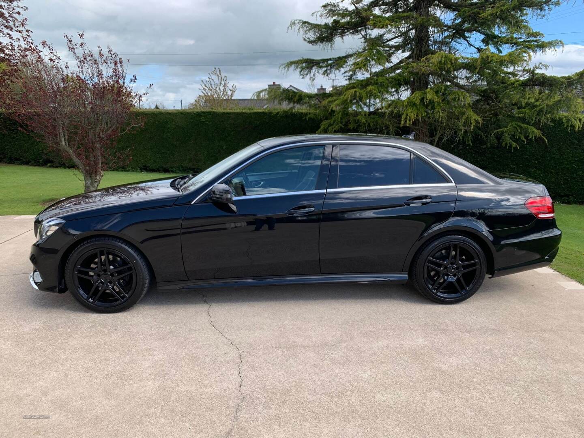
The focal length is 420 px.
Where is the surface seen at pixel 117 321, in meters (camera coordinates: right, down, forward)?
(-1.47, 0.86, 3.54)

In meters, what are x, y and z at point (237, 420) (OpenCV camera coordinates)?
(-0.31, 1.13, 2.37)

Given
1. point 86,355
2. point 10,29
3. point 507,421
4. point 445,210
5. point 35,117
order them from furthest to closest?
1. point 10,29
2. point 35,117
3. point 445,210
4. point 86,355
5. point 507,421

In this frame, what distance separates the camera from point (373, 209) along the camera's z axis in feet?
12.4

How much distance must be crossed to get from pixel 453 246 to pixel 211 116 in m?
13.3

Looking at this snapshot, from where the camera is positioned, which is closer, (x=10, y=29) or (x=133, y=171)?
(x=10, y=29)

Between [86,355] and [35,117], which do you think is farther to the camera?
[35,117]

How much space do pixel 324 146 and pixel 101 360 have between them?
8.28 feet

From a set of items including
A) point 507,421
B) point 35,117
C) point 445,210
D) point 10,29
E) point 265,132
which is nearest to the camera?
point 507,421

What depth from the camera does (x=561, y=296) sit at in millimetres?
4203

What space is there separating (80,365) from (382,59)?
29.1 ft

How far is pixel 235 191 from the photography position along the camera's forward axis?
12.2ft

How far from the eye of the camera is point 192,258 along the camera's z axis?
3648mm

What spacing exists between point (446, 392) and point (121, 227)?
2752mm

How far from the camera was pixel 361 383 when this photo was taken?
272cm

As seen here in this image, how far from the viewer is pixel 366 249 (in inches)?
150

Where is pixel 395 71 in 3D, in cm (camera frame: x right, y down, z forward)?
(250, -355, 1019)

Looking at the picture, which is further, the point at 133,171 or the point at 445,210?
the point at 133,171

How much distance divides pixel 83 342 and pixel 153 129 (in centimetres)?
1443

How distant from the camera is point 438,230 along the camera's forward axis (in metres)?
3.82

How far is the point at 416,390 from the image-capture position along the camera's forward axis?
265cm

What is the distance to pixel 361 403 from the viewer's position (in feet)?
8.27

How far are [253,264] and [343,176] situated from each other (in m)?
1.13
